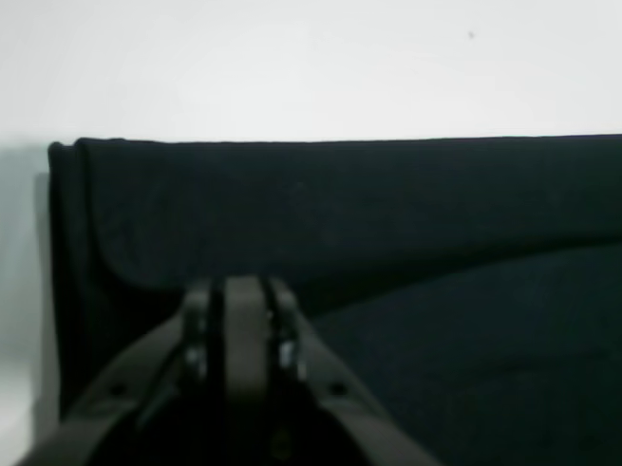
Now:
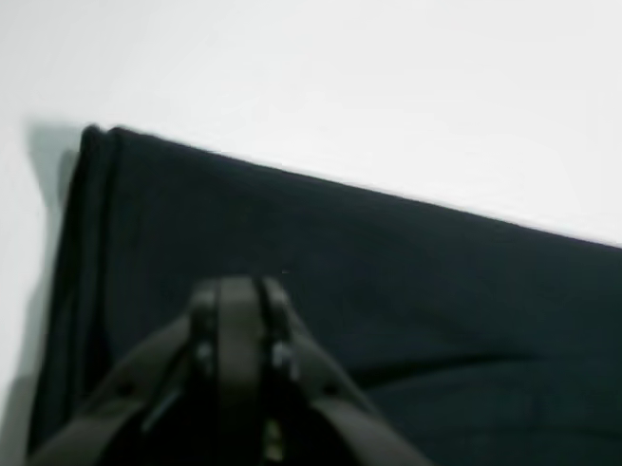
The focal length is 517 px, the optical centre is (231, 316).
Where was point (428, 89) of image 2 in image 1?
[410, 21]
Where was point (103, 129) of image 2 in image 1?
[68, 144]
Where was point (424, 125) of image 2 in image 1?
[411, 63]
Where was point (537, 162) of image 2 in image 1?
[548, 75]
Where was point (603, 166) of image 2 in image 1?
out of view
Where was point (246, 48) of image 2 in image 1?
[200, 26]
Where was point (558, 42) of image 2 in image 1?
out of view
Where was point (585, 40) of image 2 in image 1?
out of view
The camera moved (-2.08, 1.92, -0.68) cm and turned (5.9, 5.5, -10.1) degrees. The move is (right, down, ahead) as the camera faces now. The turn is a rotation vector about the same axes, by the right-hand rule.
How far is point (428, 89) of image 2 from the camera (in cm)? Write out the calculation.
Same point in image 1: (410, 21)
Lens distortion: small
Without the rotation = (410, 21) rotated by (-5.9, -5.5, 10.1) degrees = (389, 124)
Disparity in x = 389 - 428 = -39 px
Pixels from centre = 389 - 231 = 158 px
Depth = (focal length · move right - pixels from centre · move ahead) / disparity = (517 · (-2.08) - 158 · (-0.68)) / (-39) = (-1075.36 - (-107.44)) / (-39) = -967.92 / (-39) = 24.8 cm
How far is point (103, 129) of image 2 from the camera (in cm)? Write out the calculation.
Same point in image 1: (68, 144)
Lens distortion: small
Without the rotation = (68, 144) rotated by (-5.9, -5.5, 10.1) degrees = (47, 167)
Disparity in x = 47 - 103 = -56 px
Pixels from centre = 47 - 231 = -184 px
Depth = (focal length · move right - pixels from centre · move ahead) / disparity = (517 · (-2.08) - (-184) · (-0.68)) / (-56) = (-1075.36 - 125.12) / (-56) = -1200.48 / (-56) = 21.4 cm
